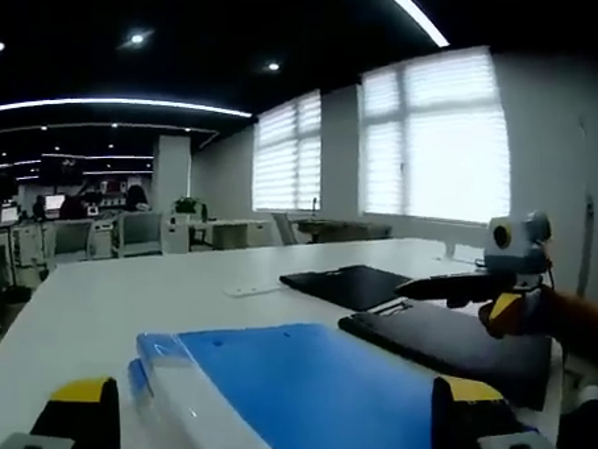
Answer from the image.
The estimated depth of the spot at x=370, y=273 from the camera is 77.4 centimeters.
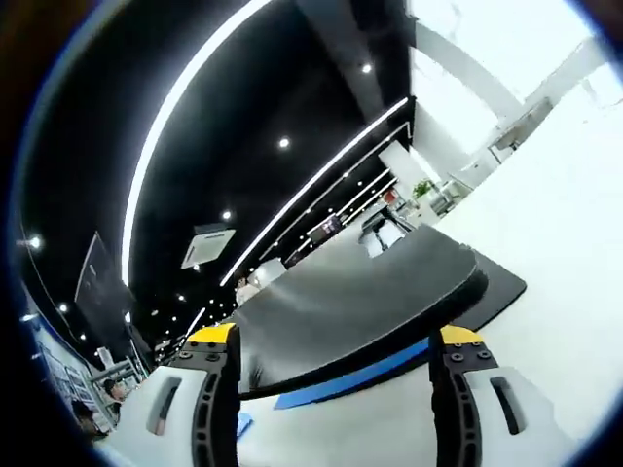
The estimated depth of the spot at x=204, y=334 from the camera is 8.4 centimeters.
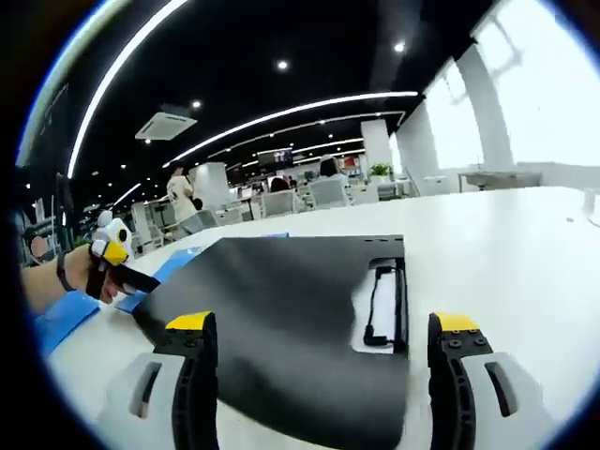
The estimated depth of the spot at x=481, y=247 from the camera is 26.0 centimeters.
